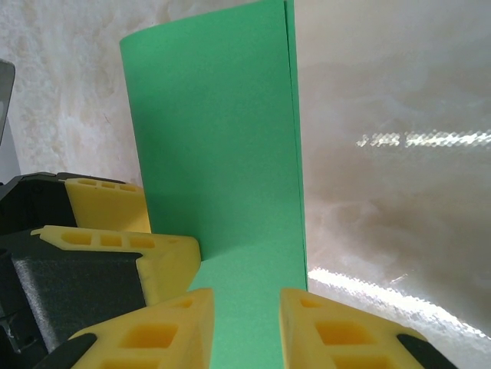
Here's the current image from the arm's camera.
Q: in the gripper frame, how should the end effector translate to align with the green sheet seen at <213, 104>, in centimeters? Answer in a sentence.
Lining up the fingers on the green sheet means moving them 1.3 cm to the left and 5.0 cm up.
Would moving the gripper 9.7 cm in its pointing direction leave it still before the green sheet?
No.
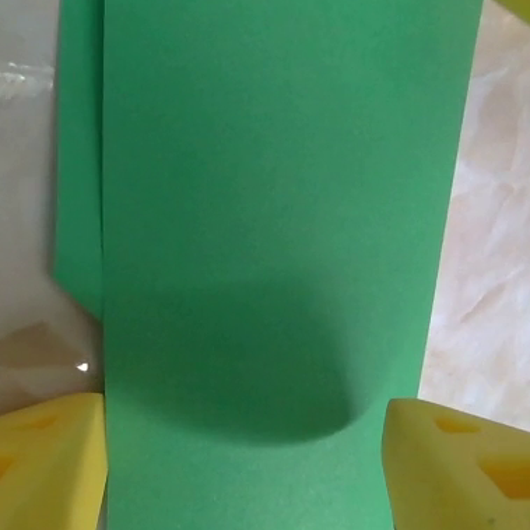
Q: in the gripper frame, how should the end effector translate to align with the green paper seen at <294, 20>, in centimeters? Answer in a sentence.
Lining up the fingers on the green paper seen at <294, 20> means moving them 0.8 cm to the right and 6.2 cm up.
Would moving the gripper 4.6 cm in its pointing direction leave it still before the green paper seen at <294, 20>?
No.
